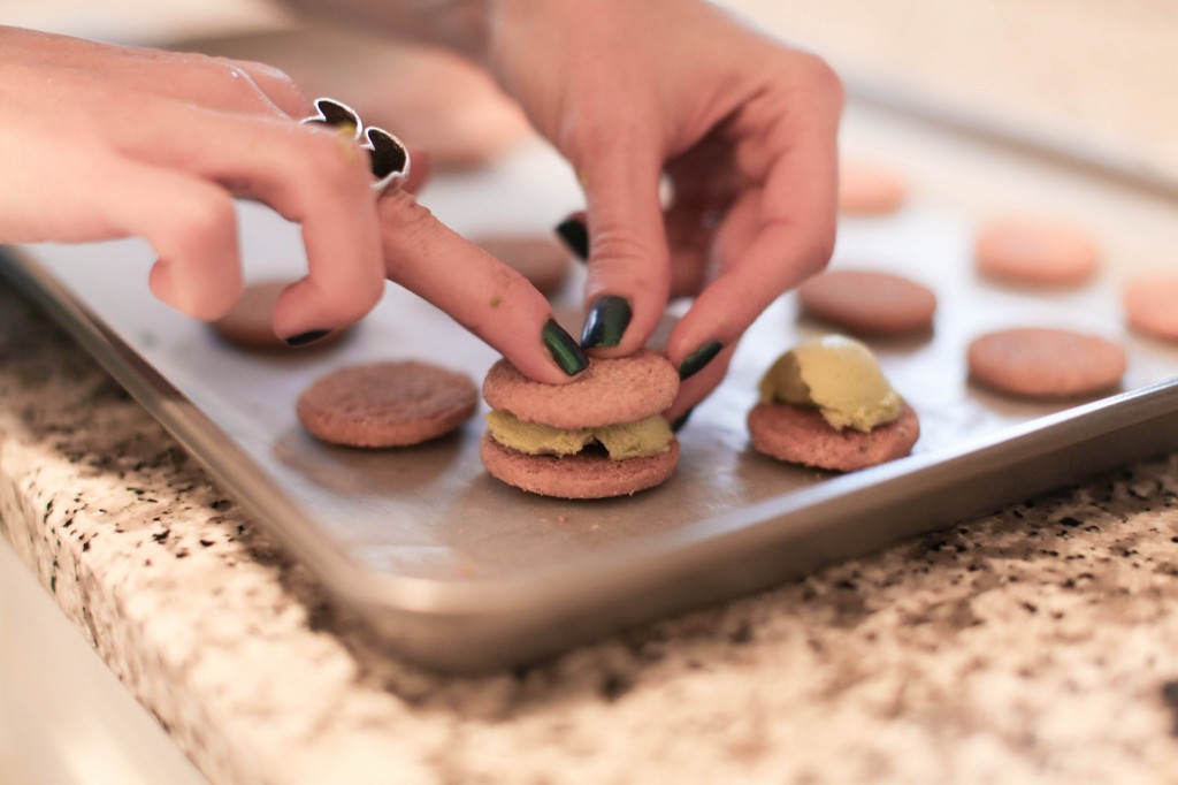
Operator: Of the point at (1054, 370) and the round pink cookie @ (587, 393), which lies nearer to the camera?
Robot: round pink cookie @ (587, 393)
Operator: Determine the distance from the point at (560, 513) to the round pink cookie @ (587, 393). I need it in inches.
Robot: 1.2
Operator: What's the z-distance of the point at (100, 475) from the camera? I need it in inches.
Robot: 19.4
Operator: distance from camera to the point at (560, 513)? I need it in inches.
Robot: 18.8
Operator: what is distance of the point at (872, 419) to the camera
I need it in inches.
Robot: 20.4
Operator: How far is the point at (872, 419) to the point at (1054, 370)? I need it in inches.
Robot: 3.1
